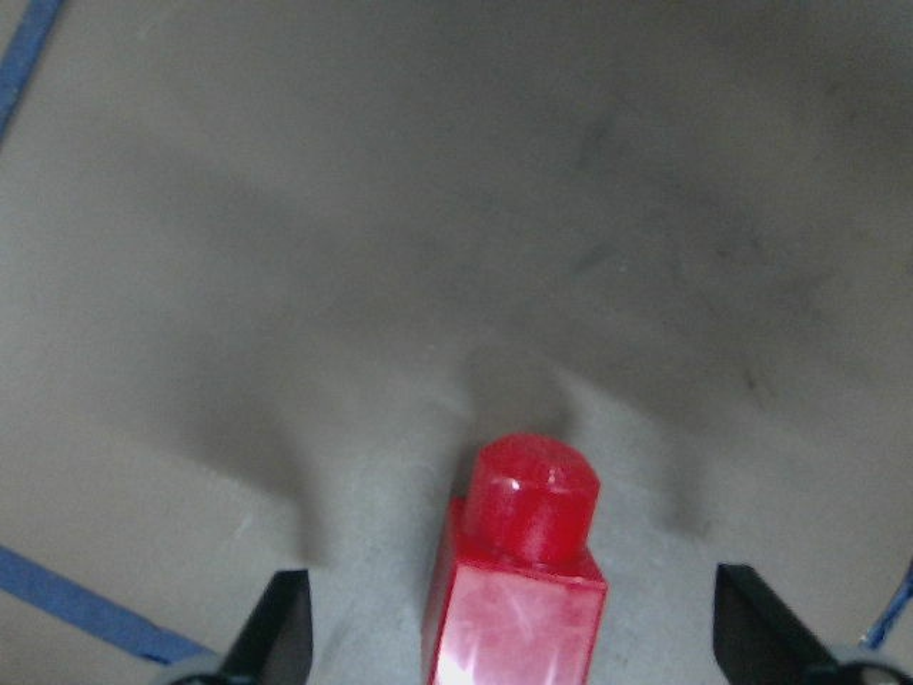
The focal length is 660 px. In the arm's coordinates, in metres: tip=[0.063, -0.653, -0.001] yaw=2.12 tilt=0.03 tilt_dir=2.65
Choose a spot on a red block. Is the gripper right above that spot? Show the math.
Red block: pixel (518, 592)
Where the gripper would land: (508, 581)
Offset right in the image: about -0.001 m
Offset up in the image: about 0.012 m
Image right, in the arm's axes = (cos(yaw), sin(yaw)) = (cos(2.12), sin(2.12)) = (-0.522, 0.853)
Image up, in the arm's axes = (-sin(yaw), cos(yaw)) = (-0.853, -0.522)
Move = offset right * image right + offset up * image up = -0.001 * (-0.522, 0.853) + 0.012 * (-0.853, -0.522) = (-0.010, -0.007) m
Goal = tip + move = (0.063, -0.653) + (-0.010, -0.007) = (0.053, -0.660) m
Length of the move = sqrt((-0.010)^2 + (-0.007)^2) = 0.012 m
Lined up (within 0.02 m)? 0.012 < 0.02, so yes
